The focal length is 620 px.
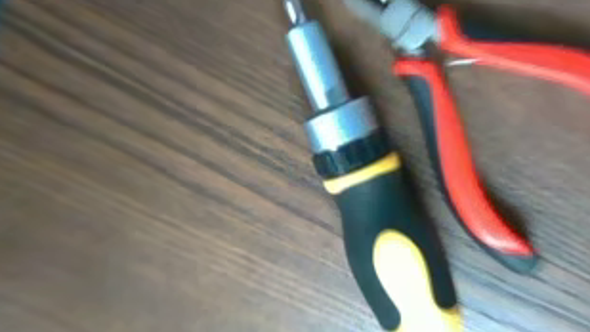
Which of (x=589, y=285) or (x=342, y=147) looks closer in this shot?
(x=342, y=147)

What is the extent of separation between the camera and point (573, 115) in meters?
0.197

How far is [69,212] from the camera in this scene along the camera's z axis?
216mm

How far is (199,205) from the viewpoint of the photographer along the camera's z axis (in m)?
0.212

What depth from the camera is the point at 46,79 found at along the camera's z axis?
8.13 inches

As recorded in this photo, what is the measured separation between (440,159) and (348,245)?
0.128 ft

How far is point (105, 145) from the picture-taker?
210 mm

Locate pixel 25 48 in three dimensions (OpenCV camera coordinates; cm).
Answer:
(-8.4, -3.6, 20.5)

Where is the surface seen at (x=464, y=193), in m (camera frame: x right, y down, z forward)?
(0.054, 0.009, 0.191)

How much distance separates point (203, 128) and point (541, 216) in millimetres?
117

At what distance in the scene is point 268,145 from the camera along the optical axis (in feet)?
0.676

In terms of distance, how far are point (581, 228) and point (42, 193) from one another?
18.4cm

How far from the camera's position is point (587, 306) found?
0.691 ft

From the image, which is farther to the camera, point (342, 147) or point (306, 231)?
point (306, 231)

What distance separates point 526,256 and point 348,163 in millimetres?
68

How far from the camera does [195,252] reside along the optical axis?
8.51 inches

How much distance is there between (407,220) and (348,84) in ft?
0.159

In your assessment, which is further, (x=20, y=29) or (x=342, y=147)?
(x=20, y=29)

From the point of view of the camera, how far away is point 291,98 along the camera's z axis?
20.2cm

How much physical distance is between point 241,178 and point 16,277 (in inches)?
3.49

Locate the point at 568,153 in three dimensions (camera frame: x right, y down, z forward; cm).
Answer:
(9.1, -0.4, 20.0)
